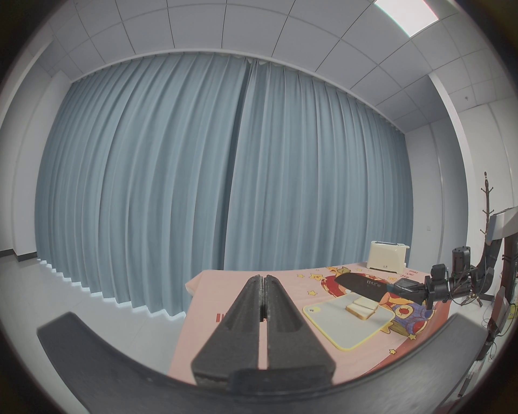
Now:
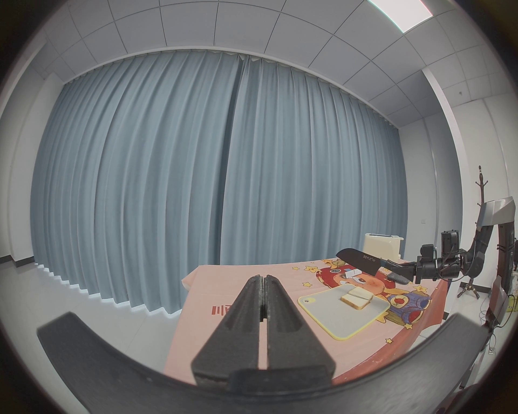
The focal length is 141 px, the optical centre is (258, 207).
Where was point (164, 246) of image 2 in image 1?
[168, 248]
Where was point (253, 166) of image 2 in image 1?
[260, 170]
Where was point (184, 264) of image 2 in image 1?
[188, 267]
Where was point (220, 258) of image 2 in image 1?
[224, 262]
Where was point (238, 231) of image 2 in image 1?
[243, 235]
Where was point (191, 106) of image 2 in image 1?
[198, 108]
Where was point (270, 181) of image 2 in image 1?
[276, 185]
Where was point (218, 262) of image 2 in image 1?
[222, 266]
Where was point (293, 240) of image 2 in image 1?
[298, 245]
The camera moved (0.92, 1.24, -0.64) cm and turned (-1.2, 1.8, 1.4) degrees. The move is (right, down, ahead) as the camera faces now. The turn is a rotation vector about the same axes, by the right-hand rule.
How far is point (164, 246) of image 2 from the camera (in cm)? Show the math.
Same point in image 1: (168, 248)
Lens distortion: too large to triangulate
Depth by eye ≈ 98.8 cm
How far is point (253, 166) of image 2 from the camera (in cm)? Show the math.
Same point in image 1: (260, 170)
Lens distortion: small
Corrected for the turn = (260, 170) rotated by (1.2, -1.8, -1.4) degrees = (255, 167)
Parallax in x = 255 - 253 = 2 px, too small to triangulate
Depth by eye ≈ 115.1 cm
